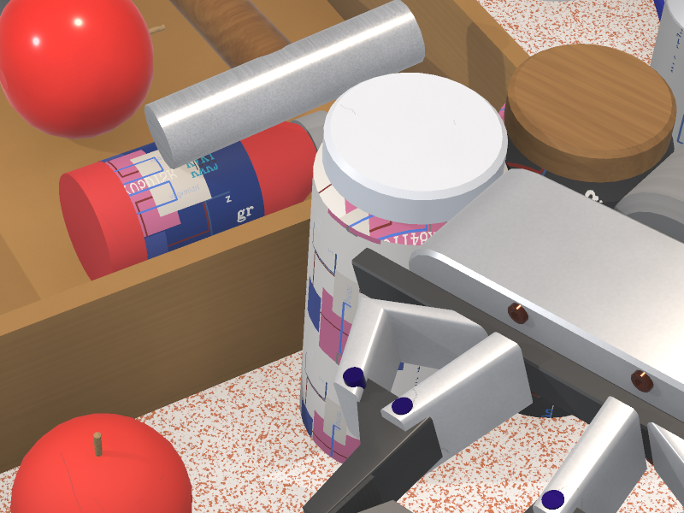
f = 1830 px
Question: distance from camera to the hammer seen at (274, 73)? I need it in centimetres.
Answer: Around 70.2 centimeters

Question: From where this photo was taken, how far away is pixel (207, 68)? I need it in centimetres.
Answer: Around 83.0 centimeters

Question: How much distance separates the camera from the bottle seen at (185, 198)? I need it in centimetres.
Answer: Around 71.1 centimeters

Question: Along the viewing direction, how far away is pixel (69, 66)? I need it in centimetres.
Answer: Around 74.4 centimeters

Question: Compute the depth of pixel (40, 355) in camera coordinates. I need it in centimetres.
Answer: Around 64.1 centimeters

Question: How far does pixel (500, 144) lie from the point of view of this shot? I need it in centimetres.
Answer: Around 59.1 centimeters

